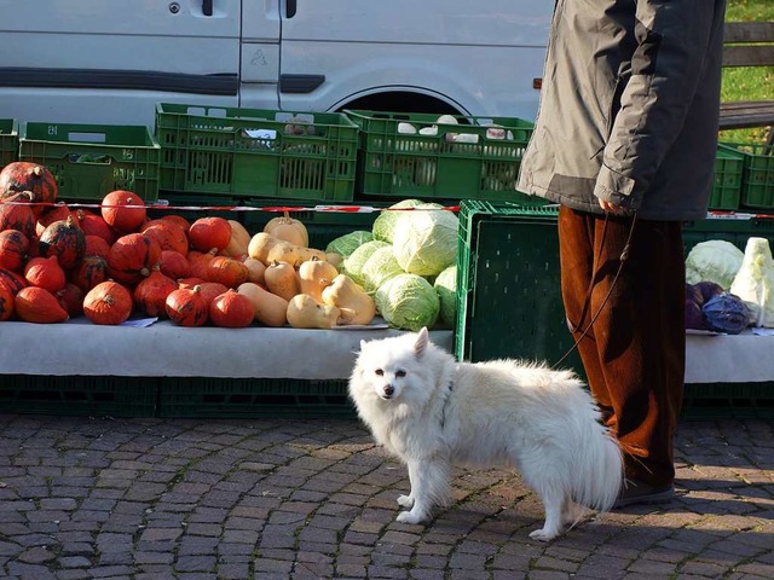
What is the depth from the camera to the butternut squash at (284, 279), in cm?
1017.4
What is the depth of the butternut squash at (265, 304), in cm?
986.2
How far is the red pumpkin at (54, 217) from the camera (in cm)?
1032.3
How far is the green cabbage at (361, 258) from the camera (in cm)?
1078.4
